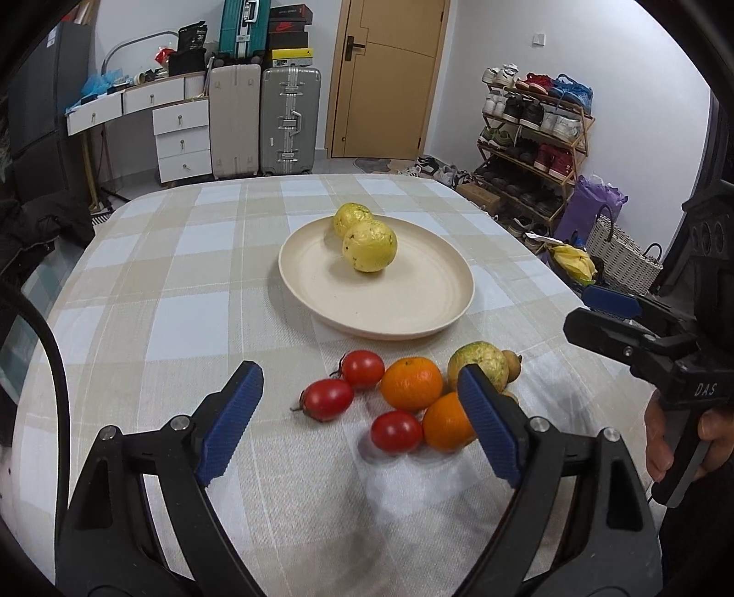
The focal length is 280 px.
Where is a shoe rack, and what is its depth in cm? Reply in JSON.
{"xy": [579, 146], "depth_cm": 120.1}
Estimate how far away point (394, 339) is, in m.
0.260
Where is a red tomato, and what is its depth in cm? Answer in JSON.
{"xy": [396, 432], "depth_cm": 17.8}
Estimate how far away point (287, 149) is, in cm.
170.6
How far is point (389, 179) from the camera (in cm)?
67.0
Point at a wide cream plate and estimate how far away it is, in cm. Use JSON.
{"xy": [424, 291], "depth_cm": 34.2}
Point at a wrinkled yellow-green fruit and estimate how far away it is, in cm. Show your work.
Pixel: (370, 243)
Endpoints: (351, 227), (388, 264)
Span in pixels = sqrt((388 - 351)^2 + (264 - 227)^2) = 52 px
True span: about 6.1 cm
Distance = focal length * true span / span in pixels = 280 * 6.1 / 52 = 32.8 cm
